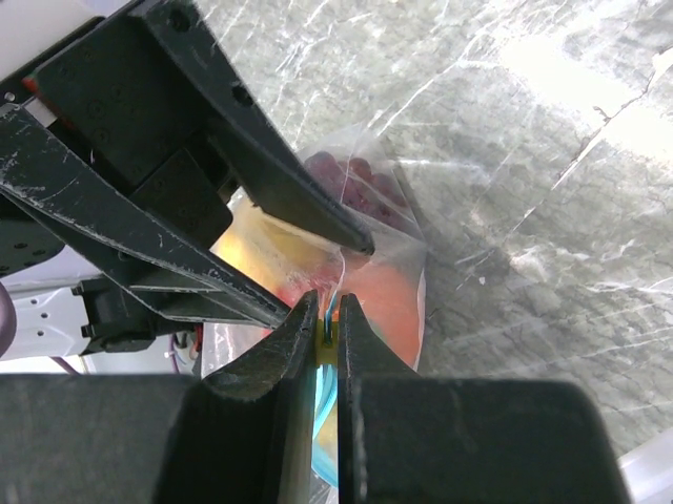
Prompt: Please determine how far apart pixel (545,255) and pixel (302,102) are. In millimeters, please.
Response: 267 mm

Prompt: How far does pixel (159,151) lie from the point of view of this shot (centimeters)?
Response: 16.3 cm

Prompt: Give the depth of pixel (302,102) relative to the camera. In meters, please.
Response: 0.405 m

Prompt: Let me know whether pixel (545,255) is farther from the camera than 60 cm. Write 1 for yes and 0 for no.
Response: 0

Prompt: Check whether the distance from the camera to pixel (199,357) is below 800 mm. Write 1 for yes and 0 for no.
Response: 1

